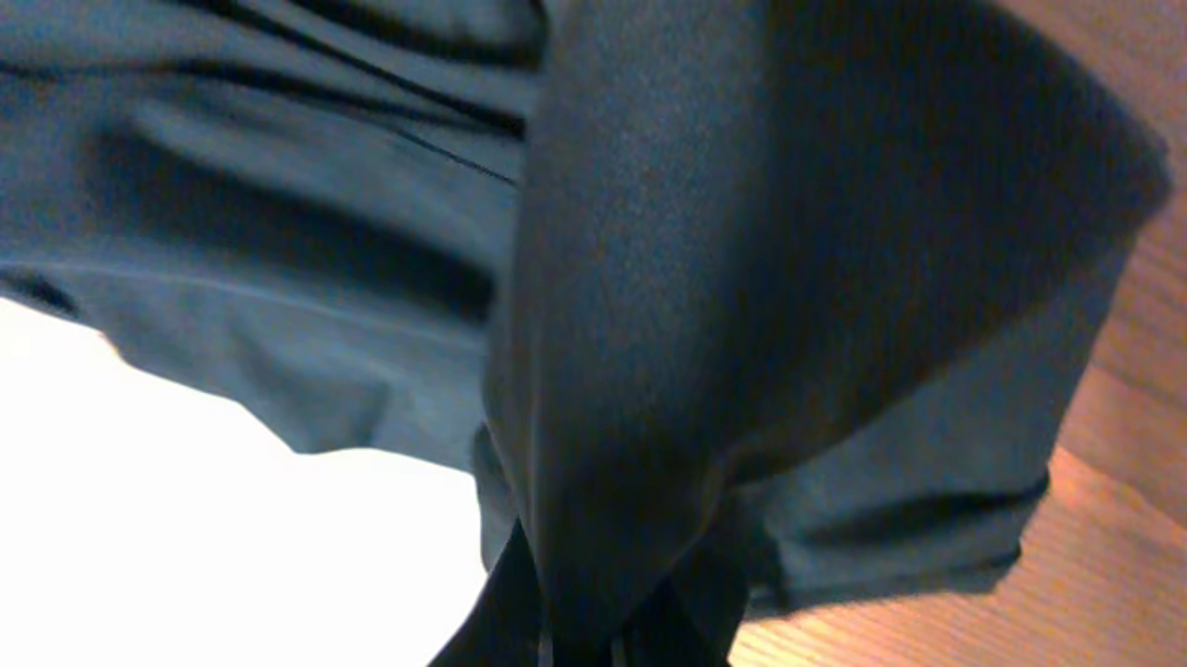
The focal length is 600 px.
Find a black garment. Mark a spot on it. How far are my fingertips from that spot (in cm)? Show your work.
Where the fingertips would meet: pixel (587, 551), depth ≈ 9.5 cm
Black garment: pixel (835, 195), depth ≈ 18.6 cm
Ahead = object depth − fingertip depth = 18.6 − 9.5 = 9.1 cm
Right of the fingertips ≈ 7.7 cm
Down from the fingertips ≈ -7.7 cm
Straight-line distance = √(ahead² + right² + down²) = √(9.1² + 7.7² + (-7.7)²) = 14.2 cm
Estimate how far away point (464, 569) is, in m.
0.212
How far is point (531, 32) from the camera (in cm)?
16.9
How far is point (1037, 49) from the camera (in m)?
0.176
